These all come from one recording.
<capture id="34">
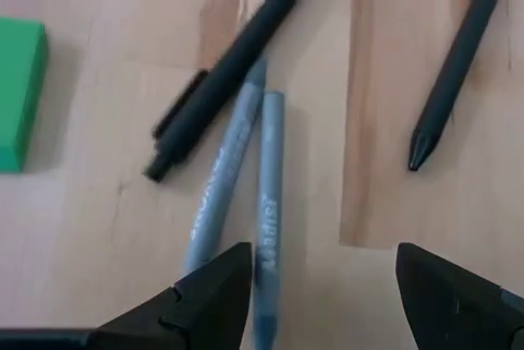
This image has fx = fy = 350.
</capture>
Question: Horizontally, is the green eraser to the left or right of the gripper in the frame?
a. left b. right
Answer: a

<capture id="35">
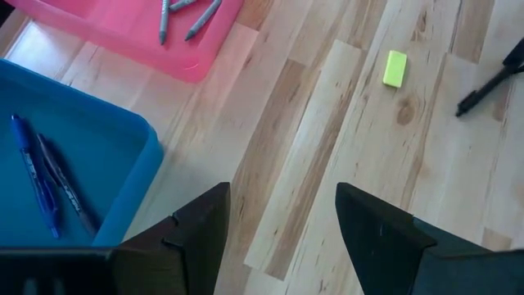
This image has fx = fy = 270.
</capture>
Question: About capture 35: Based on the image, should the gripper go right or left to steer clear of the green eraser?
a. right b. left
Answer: b

